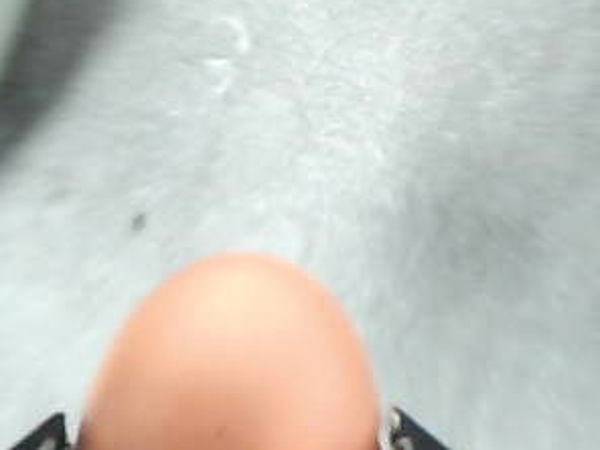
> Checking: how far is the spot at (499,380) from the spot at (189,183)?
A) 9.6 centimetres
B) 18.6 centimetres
A
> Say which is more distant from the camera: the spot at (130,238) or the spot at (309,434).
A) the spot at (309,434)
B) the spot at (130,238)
B
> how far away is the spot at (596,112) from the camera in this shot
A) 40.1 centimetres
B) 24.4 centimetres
B
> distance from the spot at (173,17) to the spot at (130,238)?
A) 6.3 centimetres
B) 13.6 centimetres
A
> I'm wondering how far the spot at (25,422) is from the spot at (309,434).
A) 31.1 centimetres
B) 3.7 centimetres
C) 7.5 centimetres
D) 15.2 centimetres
D
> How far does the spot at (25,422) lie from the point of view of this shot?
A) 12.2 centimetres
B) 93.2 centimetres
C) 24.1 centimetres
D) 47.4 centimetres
C
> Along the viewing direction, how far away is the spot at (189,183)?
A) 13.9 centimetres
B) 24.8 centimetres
B
